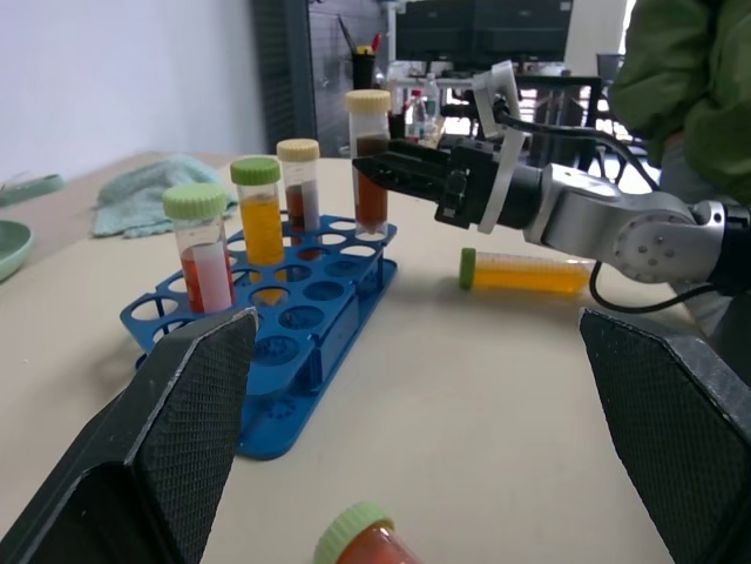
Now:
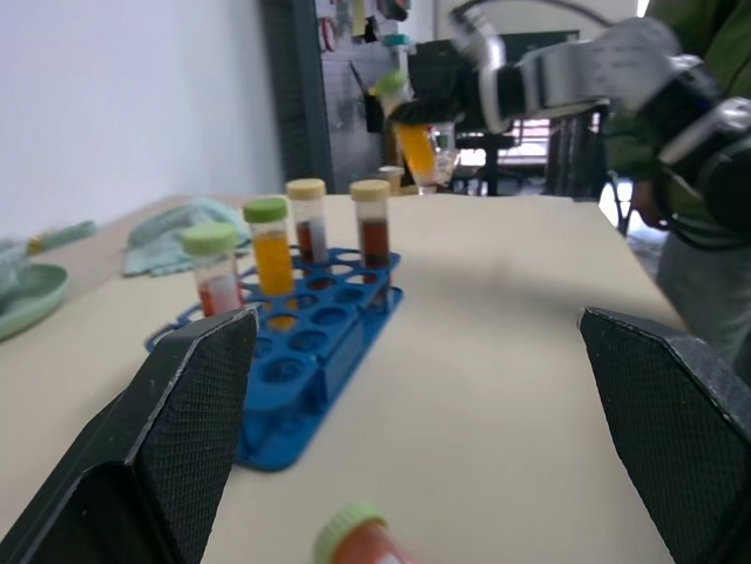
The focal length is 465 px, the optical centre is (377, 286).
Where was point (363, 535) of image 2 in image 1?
[368, 538]
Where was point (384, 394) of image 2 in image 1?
[381, 375]
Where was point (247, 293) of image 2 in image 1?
[233, 261]
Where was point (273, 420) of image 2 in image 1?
[263, 401]
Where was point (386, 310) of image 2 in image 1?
[381, 284]
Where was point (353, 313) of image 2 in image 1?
[350, 288]
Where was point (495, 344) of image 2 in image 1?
[496, 324]
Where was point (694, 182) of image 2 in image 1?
moved
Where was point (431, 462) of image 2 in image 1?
[434, 451]
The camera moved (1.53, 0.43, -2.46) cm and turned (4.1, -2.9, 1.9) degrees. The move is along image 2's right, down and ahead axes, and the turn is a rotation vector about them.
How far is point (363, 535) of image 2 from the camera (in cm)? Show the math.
Match in image 1: (368, 538)
Lens distortion: small
With the camera's turn undone = (368, 538) rotated by (-4.1, 2.9, -1.9) degrees = (401, 583)
Disparity in y = 583 - 535 = 48 px
Pixels from centre = 583 - 286 = 297 px
Depth = (focal length * move down - pixels from centre * move ahead) / disparity = (465 * 0.43 - 297 * (-2.46)) / 48 = (199.95 - (-730.62)) / 48 = 930.57 / 48 = 19.4 cm
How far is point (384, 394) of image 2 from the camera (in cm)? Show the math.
Match in image 1: (381, 375)
Lens distortion: small
With the camera's turn undone = (381, 375) rotated by (-4.1, 2.9, -1.9) degrees = (408, 410)
Disparity in x = 408 - 384 = 24 px
Pixels from centre = 408 - 377 = 31 px
Depth = (focal length * move right - pixels from centre * move ahead) / disparity = (465 * 1.53 - 31 * (-2.46)) / 24 = (711.45 - (-76.26)) / 24 = 787.71 / 24 = 32.8 cm
